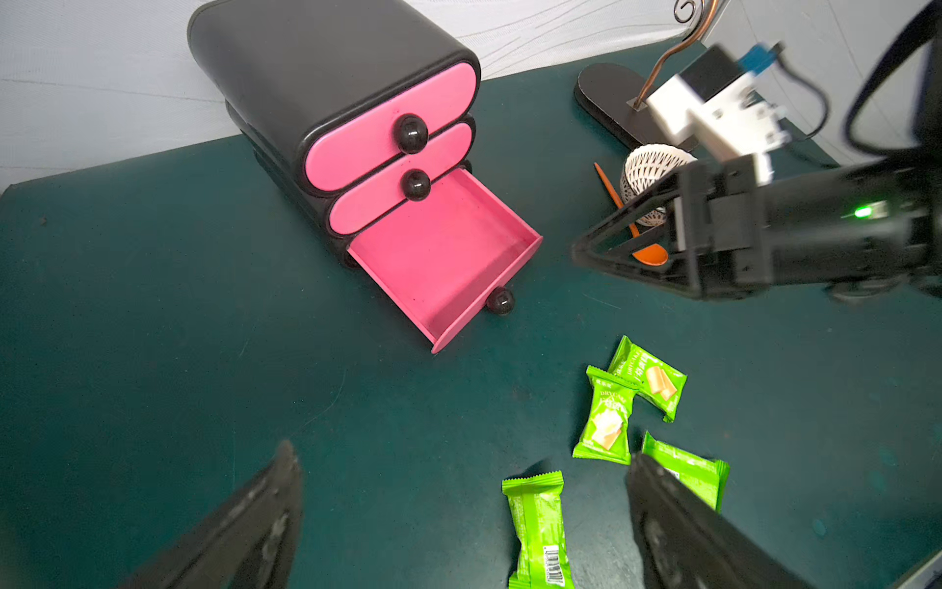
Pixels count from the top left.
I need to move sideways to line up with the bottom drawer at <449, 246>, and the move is 0.8 in left.
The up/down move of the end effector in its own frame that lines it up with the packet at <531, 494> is 7.4 in down.
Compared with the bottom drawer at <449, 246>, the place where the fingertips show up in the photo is lower.
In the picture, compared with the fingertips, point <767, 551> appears lower.
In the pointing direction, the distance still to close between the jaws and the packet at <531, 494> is 4.5 in.
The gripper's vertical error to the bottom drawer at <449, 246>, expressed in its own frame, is 1.9 in down.
